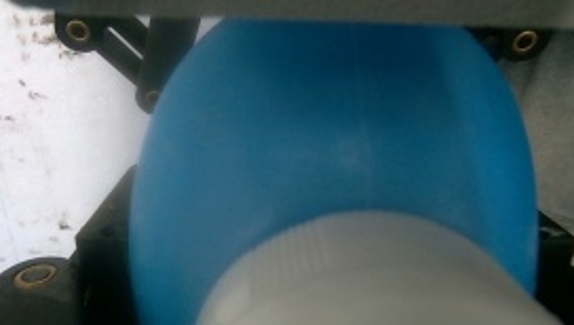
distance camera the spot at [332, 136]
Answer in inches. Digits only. 3.1
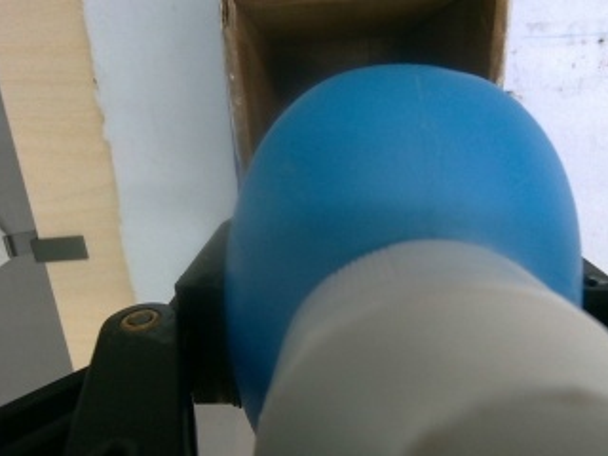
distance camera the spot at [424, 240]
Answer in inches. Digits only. 3.0
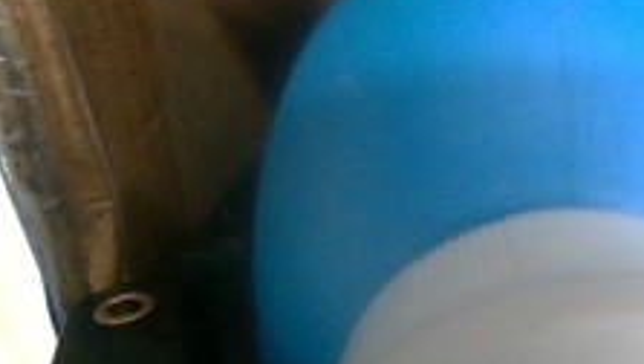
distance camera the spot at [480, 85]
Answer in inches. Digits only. 3.0
